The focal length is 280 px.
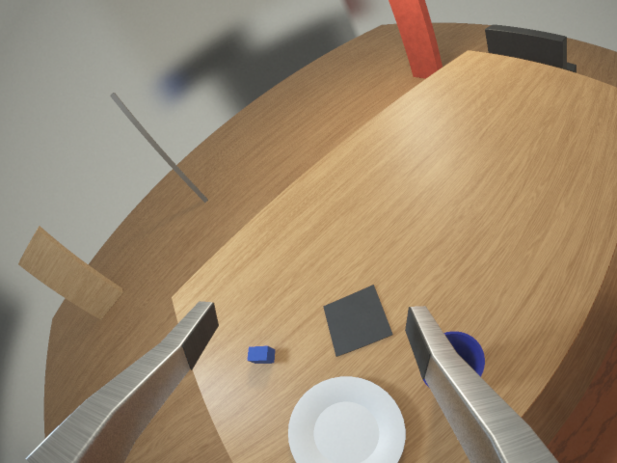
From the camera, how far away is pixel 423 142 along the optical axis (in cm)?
63.9

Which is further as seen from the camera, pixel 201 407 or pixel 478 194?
pixel 201 407

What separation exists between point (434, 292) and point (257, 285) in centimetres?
37.1

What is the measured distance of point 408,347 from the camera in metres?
0.382

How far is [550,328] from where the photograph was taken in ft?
0.916

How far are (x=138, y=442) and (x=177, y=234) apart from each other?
6.398 feet

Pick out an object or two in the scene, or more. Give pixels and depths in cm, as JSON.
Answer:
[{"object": "block", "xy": [261, 355], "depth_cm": 46.5}, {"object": "tile", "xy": [357, 320], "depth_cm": 44.8}, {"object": "plate", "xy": [346, 423], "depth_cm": 34.7}]

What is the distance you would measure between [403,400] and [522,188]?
451 mm

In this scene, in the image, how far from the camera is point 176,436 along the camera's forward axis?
1271 mm

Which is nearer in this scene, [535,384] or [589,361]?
[535,384]

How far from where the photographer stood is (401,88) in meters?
2.422

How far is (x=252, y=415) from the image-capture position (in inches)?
16.66

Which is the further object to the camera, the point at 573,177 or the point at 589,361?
the point at 589,361

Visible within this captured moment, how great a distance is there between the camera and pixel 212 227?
237.6 centimetres

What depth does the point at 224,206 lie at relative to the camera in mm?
2488

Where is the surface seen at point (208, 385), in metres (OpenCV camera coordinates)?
(-0.217, 0.321, 0.502)

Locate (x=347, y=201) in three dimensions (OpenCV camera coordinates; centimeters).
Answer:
(9.0, -7.0, 63.5)

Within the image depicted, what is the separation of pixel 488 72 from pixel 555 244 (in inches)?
28.11
